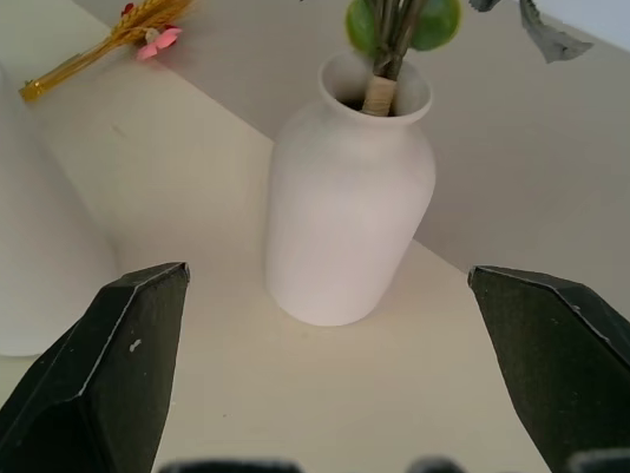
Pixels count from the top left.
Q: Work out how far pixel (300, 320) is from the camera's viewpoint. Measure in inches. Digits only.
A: 10.8
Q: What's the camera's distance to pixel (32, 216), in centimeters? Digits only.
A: 18.0
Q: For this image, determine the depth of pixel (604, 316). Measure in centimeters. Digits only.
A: 7.1
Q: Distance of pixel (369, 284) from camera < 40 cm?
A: Yep
